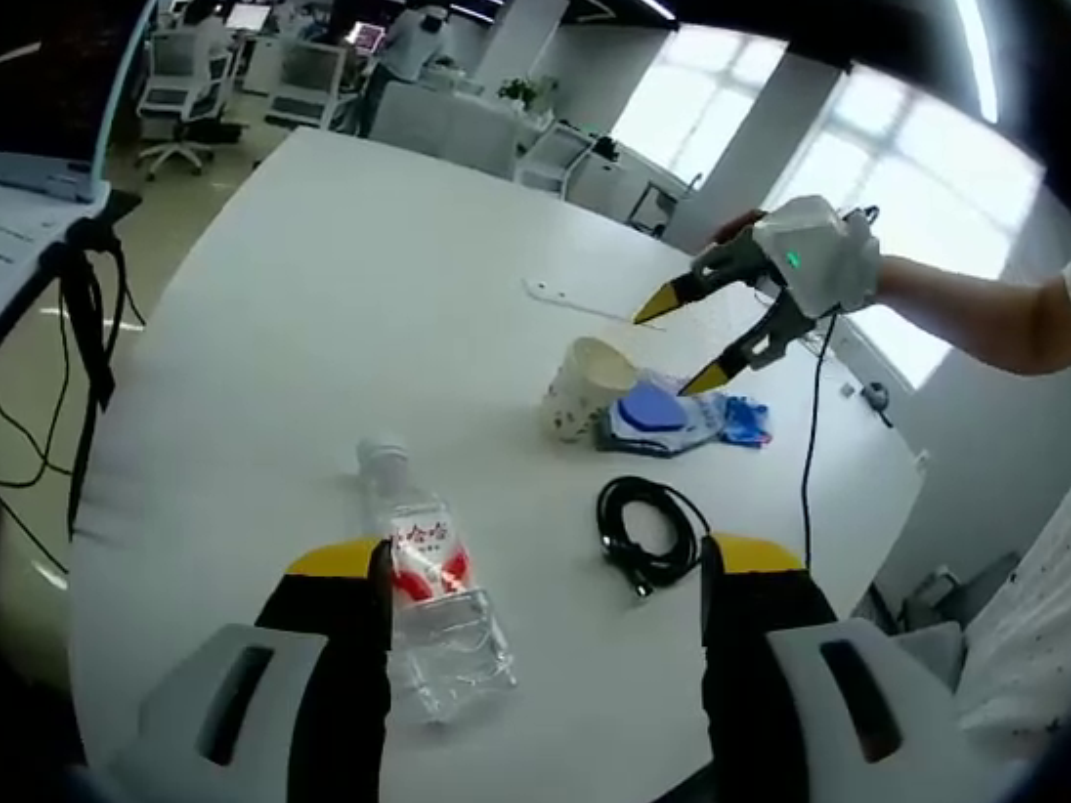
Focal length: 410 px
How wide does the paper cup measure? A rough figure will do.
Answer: 5 cm
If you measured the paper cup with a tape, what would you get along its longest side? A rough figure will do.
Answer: 10 cm
